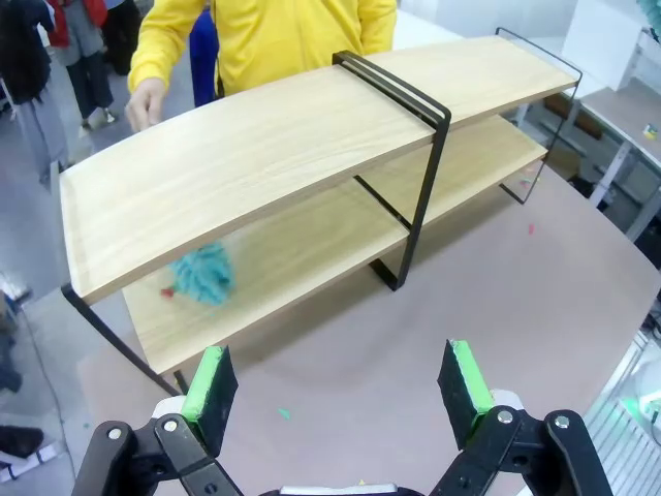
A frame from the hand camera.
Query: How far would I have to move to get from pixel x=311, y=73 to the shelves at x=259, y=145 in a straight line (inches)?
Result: 6.6
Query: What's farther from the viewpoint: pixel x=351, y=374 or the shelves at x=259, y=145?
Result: pixel x=351, y=374
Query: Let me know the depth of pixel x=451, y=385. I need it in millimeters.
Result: 119
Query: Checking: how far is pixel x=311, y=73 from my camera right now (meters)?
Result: 0.467
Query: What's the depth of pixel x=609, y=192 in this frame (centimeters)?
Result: 194.9
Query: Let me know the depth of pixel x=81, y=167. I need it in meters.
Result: 0.361
